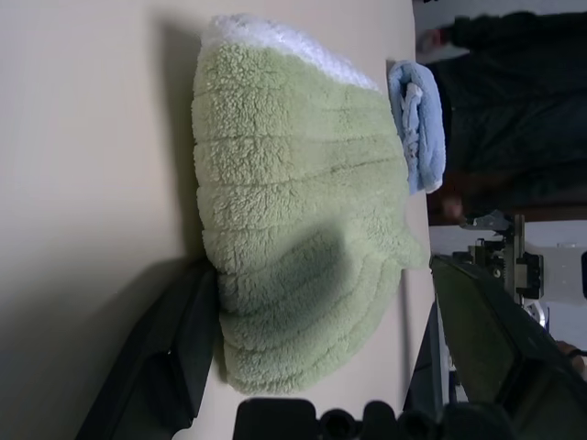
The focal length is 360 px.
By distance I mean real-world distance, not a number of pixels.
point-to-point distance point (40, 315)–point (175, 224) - 45 millimeters.
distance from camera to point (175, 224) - 114 millimeters.
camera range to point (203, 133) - 106 millimeters.
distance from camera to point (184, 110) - 120 millimeters.
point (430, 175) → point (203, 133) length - 406 millimeters.
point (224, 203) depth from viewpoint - 105 millimeters.
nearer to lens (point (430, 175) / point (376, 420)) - Point (376, 420).
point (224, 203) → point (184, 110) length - 38 millimeters.
